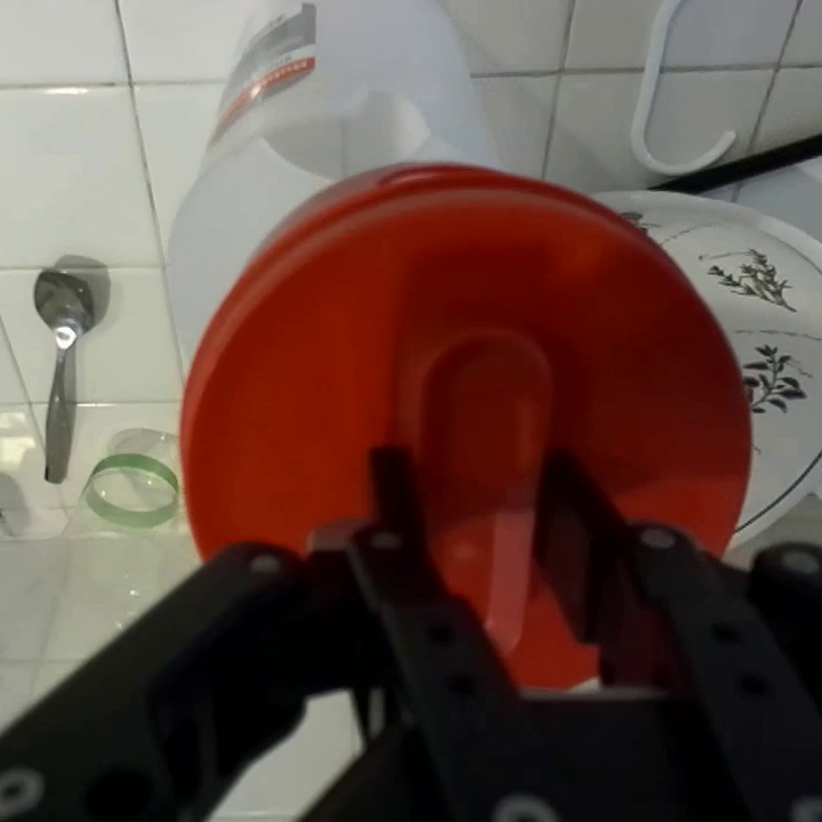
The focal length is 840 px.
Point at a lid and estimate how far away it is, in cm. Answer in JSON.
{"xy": [456, 321], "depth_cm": 15.0}
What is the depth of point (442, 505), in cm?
15.6
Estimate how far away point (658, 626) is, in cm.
10.3
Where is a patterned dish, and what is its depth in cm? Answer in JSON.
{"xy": [781, 292], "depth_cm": 46.9}
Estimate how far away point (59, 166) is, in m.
0.471
